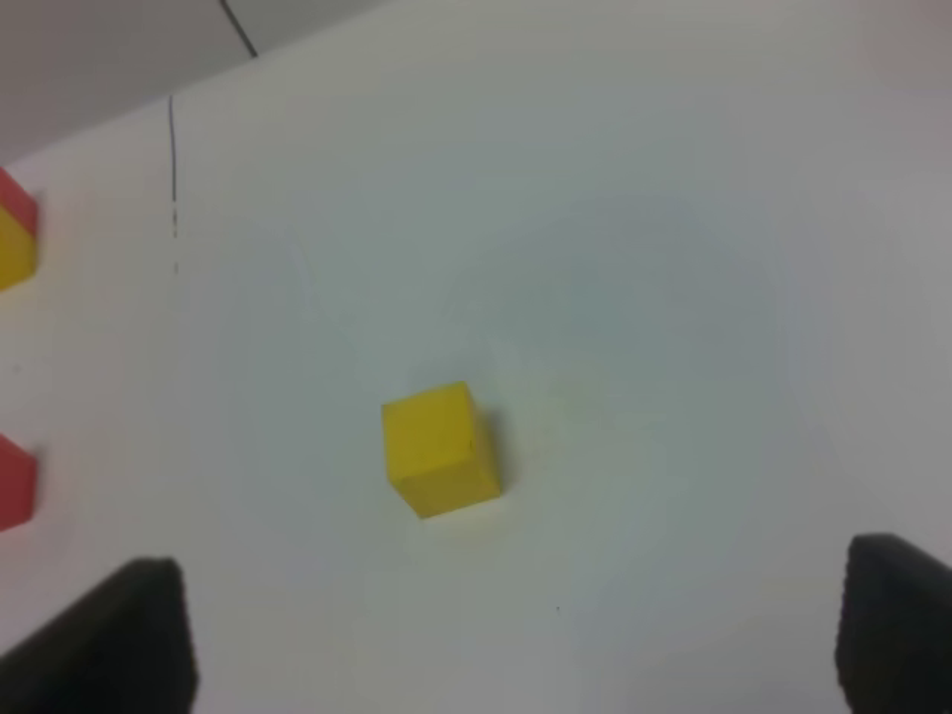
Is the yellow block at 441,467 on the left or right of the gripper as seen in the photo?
left

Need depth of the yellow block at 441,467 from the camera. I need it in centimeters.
38.5

